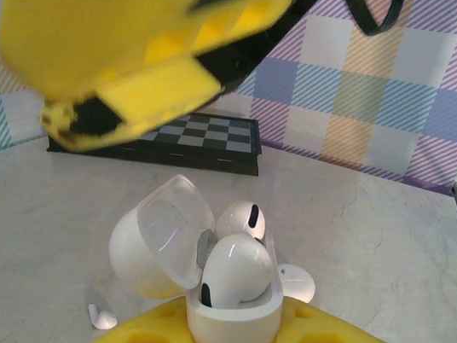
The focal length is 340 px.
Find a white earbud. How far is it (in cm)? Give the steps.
Position in the image: (236, 275)
Endpoints: (230, 308), (245, 233)
Apparent size = sqrt((245 - 230)^2 + (308 - 233)^2) = 76 px
Physical size ≈ 1.5 cm
Distance = focal length * physical size / apparent size = 340 * 1.5 / 76 = 6.7 cm
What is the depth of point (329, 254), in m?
0.402
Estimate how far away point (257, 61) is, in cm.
13.5
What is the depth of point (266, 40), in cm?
12.6
